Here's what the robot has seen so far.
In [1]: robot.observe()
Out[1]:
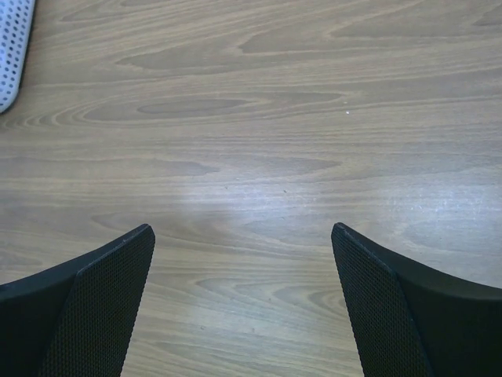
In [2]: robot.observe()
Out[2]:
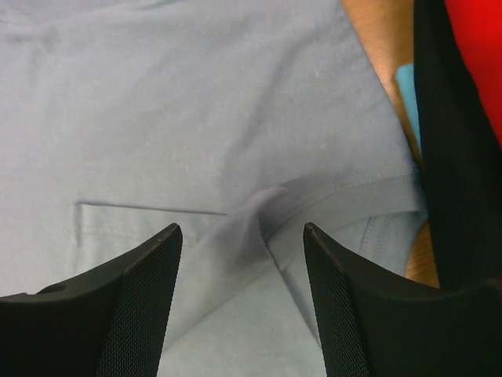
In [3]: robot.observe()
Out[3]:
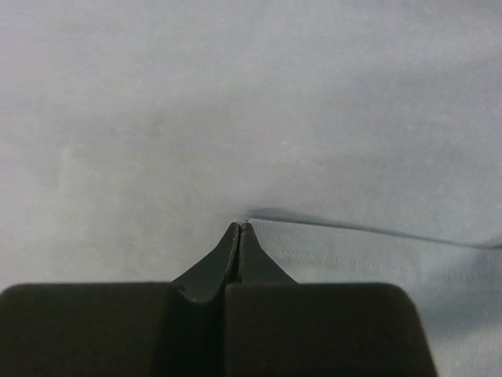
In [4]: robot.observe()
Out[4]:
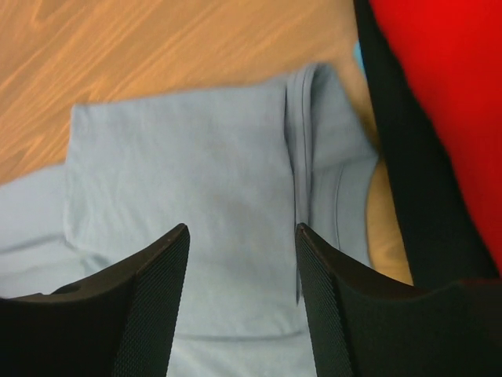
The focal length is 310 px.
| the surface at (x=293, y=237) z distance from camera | 21.9 centimeters. |
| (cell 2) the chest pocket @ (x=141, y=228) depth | 22.3 centimeters. |
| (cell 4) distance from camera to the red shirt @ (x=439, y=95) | 11.1 centimeters. |
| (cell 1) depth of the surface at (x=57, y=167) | 44.4 centimeters. |
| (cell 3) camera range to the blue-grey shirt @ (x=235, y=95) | 15.4 centimeters. |
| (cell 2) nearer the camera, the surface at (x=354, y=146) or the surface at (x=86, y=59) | The surface at (x=354, y=146). |
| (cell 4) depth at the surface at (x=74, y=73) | 25.2 centimeters. |
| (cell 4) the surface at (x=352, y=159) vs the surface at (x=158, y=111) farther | The surface at (x=158, y=111). |
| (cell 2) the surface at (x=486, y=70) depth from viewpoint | 11.2 centimeters. |
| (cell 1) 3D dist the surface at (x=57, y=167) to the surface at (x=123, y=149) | 12.1 centimeters. |
